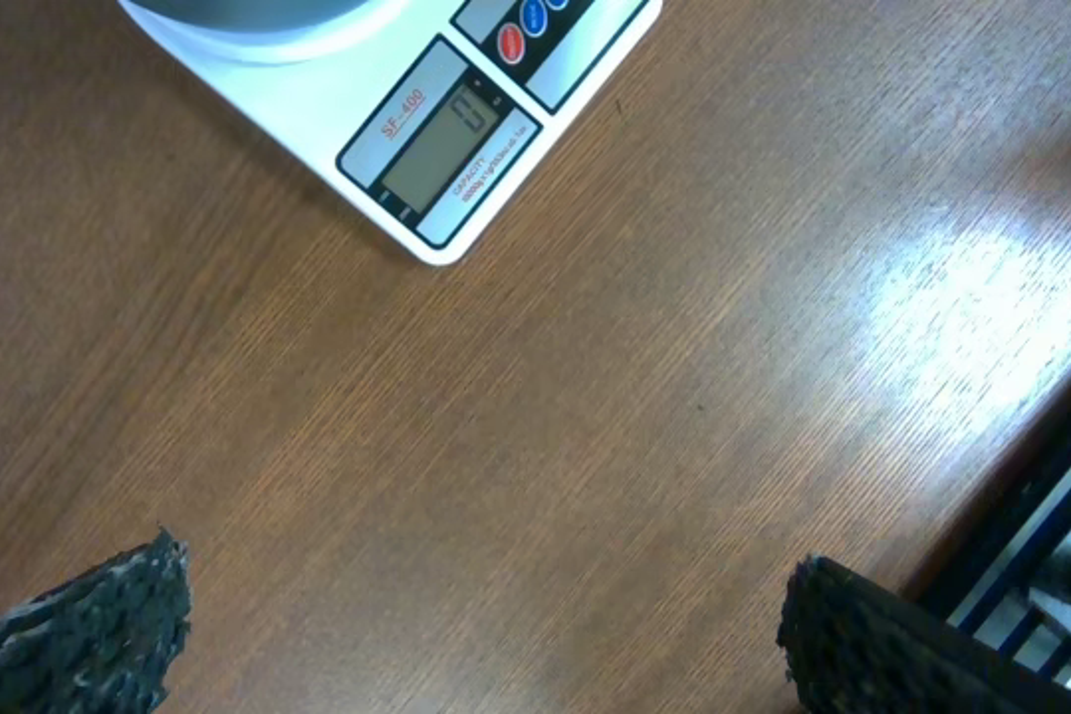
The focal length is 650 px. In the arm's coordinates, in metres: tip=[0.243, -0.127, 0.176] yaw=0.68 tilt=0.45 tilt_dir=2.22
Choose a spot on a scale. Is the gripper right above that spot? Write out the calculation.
Scale: pixel (419, 96)
Where the gripper would land: (489, 434)
Gap right in the picture ~ -0.029 m
Gap up in the picture ~ 0.138 m
Picture right, in the arm's axes = (cos(yaw), sin(yaw)) = (cos(0.68), sin(0.68)) = (0.778, 0.629)
Picture up, in the arm's axes = (-sin(yaw), cos(yaw)) = (-0.629, 0.778)
Move = gap right * picture right + gap up * picture up = -0.029 * (0.778, 0.629) + 0.138 * (-0.629, 0.778) = (-0.109, 0.089) m
New position = tip + move = (0.243, -0.127) + (-0.109, 0.089) = (0.134, -0.038) m
Length of the move = sqrt((-0.109)**2 + 0.089**2) = 0.141 m
Lined up (within 0.02 m)? 0.141 >= 0.02, so no
